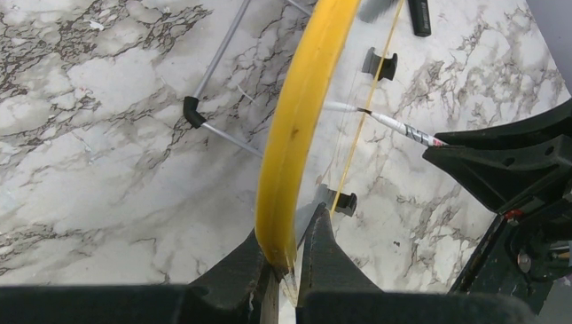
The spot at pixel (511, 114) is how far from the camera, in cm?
Roughly 55.0 centimetres.
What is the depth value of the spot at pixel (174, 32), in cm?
Roughly 31.3 centimetres.
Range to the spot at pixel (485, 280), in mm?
Roughly 447 millimetres.
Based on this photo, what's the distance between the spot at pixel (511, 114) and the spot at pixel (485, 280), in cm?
Roughly 25.6 centimetres.
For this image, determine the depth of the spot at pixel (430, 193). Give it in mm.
Roughly 432 millimetres.
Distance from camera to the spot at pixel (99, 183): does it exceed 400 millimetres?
No.
